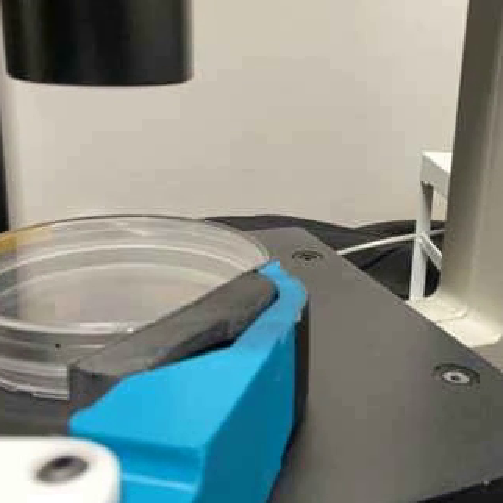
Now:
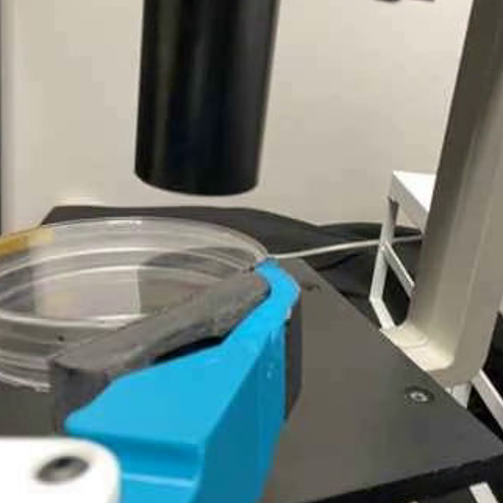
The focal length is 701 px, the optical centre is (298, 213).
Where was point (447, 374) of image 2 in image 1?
[497, 351]
